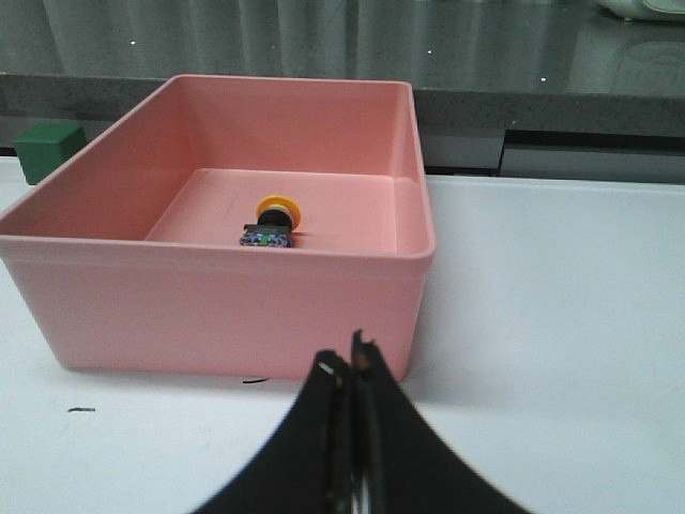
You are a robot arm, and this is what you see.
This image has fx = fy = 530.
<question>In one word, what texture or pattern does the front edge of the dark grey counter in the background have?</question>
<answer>Speckled</answer>
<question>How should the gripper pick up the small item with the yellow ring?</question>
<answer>Reach down into the container from above and grip it gently by its sides, without pressing on its electronic parts.</answer>
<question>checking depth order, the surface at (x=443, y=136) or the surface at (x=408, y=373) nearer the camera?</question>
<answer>The surface at (x=408, y=373).</answer>
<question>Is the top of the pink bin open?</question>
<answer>Yes, the pink bin has no lid on it.</answer>
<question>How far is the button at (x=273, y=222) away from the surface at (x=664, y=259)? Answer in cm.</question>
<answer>32.9 cm.</answer>
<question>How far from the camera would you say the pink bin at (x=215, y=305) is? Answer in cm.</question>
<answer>29.1 cm.</answer>
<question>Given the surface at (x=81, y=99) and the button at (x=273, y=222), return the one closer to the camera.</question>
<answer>The button at (x=273, y=222).</answer>
